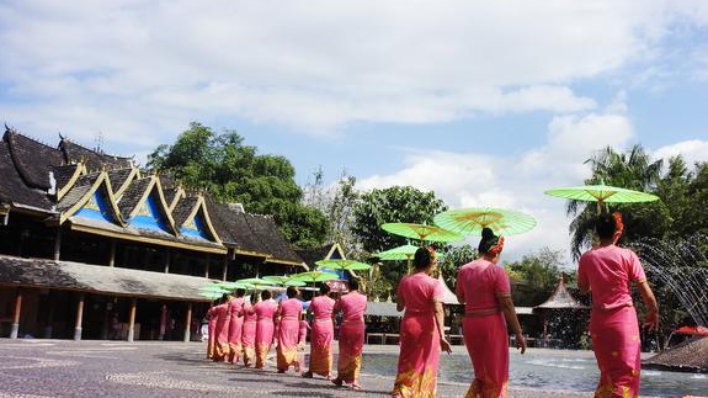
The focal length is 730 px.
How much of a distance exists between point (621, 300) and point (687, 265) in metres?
31.0

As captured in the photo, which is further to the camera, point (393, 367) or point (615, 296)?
point (393, 367)

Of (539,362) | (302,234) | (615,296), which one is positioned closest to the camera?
(615,296)

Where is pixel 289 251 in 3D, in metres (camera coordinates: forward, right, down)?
(39.45, -3.32, 2.78)

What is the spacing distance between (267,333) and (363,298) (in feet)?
14.0

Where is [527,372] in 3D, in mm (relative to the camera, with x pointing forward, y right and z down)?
(15755, 3770, 3770)

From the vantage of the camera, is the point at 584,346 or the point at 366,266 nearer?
the point at 366,266

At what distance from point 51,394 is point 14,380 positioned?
6.56ft

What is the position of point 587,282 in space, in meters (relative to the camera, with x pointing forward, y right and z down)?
(5.33, 1.74, 0.62)

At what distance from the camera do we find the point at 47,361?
13.4 metres

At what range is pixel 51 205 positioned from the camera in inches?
1145

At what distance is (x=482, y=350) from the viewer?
568cm

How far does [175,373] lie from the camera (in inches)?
467

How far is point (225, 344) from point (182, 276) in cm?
1784

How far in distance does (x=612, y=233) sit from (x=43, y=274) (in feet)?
81.6

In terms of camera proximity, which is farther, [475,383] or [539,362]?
[539,362]

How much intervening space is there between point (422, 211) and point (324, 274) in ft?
88.8

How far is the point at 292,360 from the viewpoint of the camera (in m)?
13.1

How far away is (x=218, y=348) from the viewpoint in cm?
1711

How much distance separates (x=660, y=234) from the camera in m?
34.7

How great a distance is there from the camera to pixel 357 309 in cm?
1040

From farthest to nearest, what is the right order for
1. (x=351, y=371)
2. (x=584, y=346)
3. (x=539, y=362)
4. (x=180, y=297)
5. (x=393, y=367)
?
(x=584, y=346) > (x=180, y=297) > (x=539, y=362) > (x=393, y=367) > (x=351, y=371)

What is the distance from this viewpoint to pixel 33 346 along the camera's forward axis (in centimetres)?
1978
